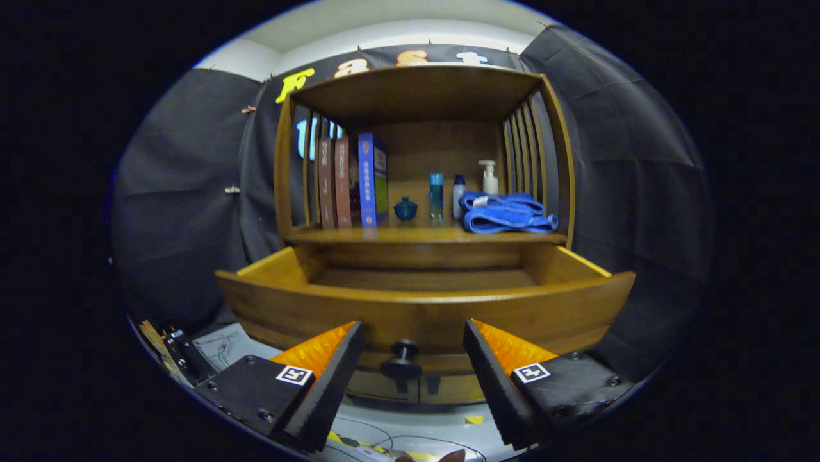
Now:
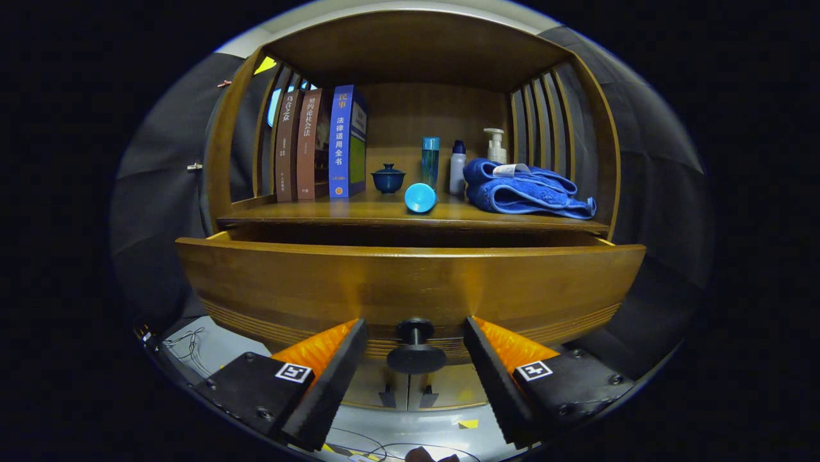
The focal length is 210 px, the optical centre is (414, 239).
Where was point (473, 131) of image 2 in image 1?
[472, 162]
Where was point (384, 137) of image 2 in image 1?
[400, 172]
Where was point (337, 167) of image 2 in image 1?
[366, 202]
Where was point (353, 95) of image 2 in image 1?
[373, 141]
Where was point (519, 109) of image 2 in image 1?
[509, 137]
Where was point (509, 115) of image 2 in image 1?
[503, 142]
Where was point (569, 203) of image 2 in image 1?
[532, 222]
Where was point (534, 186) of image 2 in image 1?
[503, 212]
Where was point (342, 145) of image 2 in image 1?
[369, 185]
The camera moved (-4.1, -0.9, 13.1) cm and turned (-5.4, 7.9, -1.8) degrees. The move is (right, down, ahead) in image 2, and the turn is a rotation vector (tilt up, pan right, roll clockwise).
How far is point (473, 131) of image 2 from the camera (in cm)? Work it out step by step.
Same point in image 1: (472, 162)
Lens distortion: too large to triangulate
Estimated depth: about 45.8 cm
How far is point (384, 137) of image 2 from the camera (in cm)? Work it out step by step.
Same point in image 1: (400, 172)
Lens distortion: too large to triangulate
Estimated depth: about 47.0 cm
